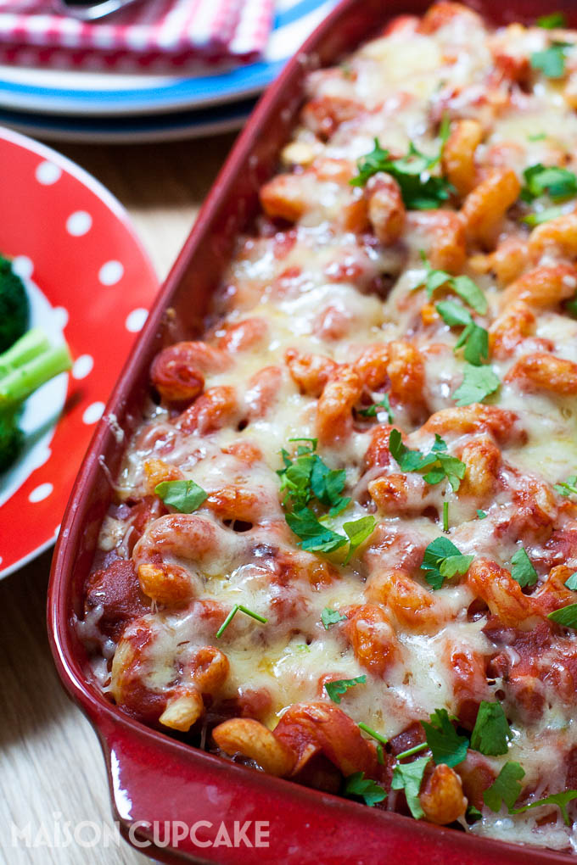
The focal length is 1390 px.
1. whats closer to the camera the spot at pixel column 238, row 508 or the spot at pixel column 242, row 190
Tell me briefly.
The spot at pixel column 238, row 508 is closer.
2. How far does the spot at pixel column 303, row 633 sit from the chopped parsley at column 326, row 493? Tell me briefly.
Roughly 4.9 centimeters.
3. Find the depth of the chopped parsley at column 326, row 493. Tell me briefly.
That's 44.6 centimeters.
4. Find the distance between the spot at pixel column 242, row 190 and the spot at pixel column 238, row 508. Tell me briefly.
~15.7 centimeters
5. depth from camera for the spot at pixel column 303, row 633
Tell me briefly.
Maybe 42.0 centimeters.
6. Depth reading at the spot at pixel column 83, row 623? Tell me briefly.
I'd say 42.5 centimeters.
